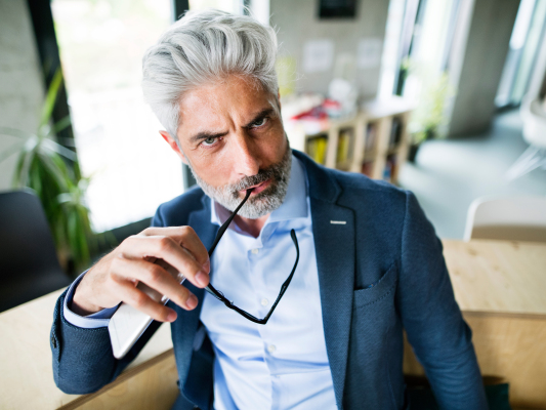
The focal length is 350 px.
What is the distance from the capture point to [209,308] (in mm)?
986

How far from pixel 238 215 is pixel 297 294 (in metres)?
0.28

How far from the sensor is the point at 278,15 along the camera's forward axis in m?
2.86

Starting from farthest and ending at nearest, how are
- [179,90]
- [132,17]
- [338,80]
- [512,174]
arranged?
[512,174]
[338,80]
[132,17]
[179,90]

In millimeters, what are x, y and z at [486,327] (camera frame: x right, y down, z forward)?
(674, 387, 1084)

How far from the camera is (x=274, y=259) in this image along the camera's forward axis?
0.93 meters

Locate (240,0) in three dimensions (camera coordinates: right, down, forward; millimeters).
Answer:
(-261, -1640, 2802)

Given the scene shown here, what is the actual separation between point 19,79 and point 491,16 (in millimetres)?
5388

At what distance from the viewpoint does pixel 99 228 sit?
249cm

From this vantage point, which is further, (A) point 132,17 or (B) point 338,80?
(B) point 338,80

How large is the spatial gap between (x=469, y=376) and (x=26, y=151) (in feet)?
7.15

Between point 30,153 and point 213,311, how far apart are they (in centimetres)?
176

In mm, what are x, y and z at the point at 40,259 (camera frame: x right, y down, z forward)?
(-1112, 262, 1697)

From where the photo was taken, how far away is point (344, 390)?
90cm

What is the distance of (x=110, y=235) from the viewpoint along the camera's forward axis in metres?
2.64

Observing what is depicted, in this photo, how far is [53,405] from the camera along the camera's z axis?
84 centimetres

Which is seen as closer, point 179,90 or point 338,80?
point 179,90

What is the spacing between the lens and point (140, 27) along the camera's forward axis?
247 cm

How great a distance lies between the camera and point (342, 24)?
3.27 meters

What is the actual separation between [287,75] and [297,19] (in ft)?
1.50

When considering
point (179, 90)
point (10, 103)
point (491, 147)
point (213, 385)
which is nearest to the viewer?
point (179, 90)

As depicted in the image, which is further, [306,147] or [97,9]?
[306,147]

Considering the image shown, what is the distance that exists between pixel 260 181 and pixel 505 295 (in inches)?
34.7
